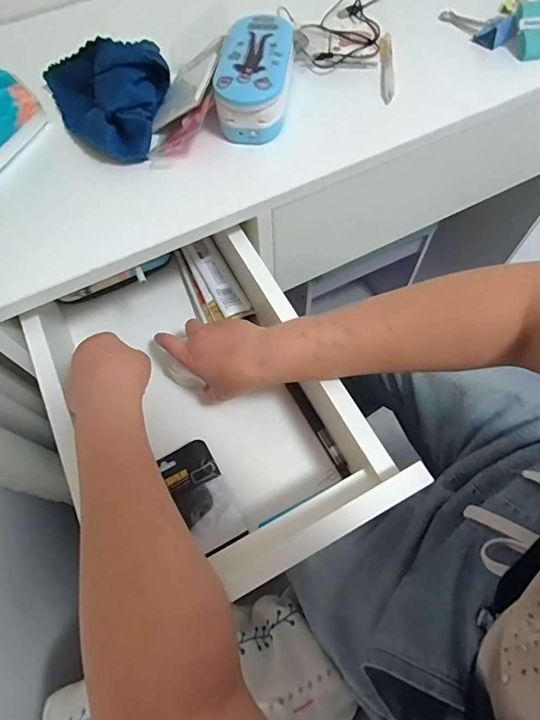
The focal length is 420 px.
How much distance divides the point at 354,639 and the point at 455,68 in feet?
3.539

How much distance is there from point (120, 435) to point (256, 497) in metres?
0.175

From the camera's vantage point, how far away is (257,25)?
47.1 centimetres

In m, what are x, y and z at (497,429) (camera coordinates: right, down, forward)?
(0.263, 0.080, 0.480)

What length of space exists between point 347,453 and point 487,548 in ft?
0.472

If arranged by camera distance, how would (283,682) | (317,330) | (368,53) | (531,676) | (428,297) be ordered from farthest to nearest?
(368,53)
(283,682)
(317,330)
(428,297)
(531,676)

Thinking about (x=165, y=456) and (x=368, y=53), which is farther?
(x=368, y=53)

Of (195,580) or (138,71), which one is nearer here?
(195,580)

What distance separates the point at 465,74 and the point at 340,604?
105.2 cm

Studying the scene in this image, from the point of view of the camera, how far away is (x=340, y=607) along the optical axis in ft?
1.360

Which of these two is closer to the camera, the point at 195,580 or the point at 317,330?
the point at 195,580

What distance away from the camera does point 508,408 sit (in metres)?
0.480

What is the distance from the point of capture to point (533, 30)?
50.1 centimetres

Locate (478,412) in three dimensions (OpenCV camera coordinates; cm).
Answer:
(24.9, 6.2, 49.7)

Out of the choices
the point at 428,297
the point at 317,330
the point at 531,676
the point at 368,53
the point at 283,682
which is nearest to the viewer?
the point at 531,676

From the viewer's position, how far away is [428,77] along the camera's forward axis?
37.44 inches

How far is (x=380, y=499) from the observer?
322 millimetres

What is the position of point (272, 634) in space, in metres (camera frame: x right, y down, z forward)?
(0.003, 0.291, 0.441)

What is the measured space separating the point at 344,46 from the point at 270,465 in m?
0.519

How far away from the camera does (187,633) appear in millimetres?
232

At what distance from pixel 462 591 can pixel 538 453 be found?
16.8 cm

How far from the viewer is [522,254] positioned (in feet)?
4.336

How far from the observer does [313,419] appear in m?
0.448
